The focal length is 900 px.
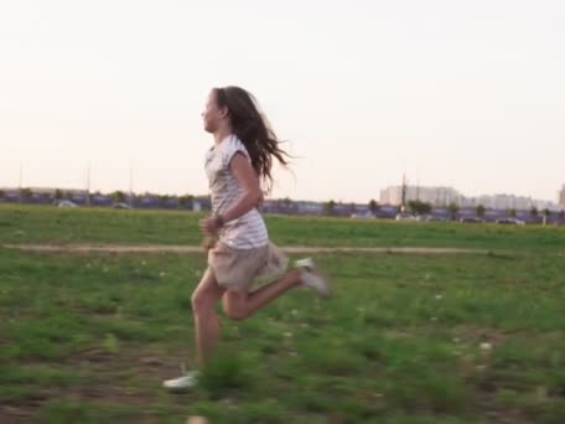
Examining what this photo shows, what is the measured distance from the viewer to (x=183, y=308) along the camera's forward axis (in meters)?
8.69

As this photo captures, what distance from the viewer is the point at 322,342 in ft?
21.1

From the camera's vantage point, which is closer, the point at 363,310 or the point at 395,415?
the point at 395,415

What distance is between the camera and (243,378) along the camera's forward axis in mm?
5069

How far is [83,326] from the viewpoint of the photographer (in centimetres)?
720

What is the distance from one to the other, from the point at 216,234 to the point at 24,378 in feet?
4.45

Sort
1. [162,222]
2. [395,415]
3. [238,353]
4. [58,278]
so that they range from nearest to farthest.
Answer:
[395,415] < [238,353] < [58,278] < [162,222]

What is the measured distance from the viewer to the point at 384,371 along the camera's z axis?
5.67 metres

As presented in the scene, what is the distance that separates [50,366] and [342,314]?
11.2 ft

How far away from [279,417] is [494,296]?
6.59 metres

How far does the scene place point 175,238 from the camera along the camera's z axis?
25.3 meters

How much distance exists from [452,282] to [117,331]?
23.1ft

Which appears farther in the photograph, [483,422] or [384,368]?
[384,368]

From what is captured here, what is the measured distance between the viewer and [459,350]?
6499 mm

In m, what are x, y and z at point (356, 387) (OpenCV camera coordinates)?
(0.42, 1.00, 5.15)

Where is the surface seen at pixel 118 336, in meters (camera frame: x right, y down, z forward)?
(-1.25, 0.95, 6.85)

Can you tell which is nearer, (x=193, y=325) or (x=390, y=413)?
(x=390, y=413)

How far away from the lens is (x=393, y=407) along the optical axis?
4745 mm

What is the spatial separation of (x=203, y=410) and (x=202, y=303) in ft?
2.99

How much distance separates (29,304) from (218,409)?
456 cm

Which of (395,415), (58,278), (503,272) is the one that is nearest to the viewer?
(395,415)

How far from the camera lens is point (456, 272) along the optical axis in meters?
15.2

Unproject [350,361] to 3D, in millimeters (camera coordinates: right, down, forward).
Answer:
(428, 945, 5721)
